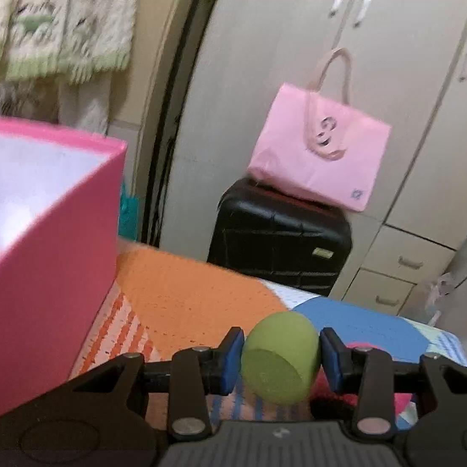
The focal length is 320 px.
How wide should I open the fingers to get around the smooth olive-green soft ball?
0.033 m
Work out how far the pink box is from the camera's viewpoint.
0.175 m
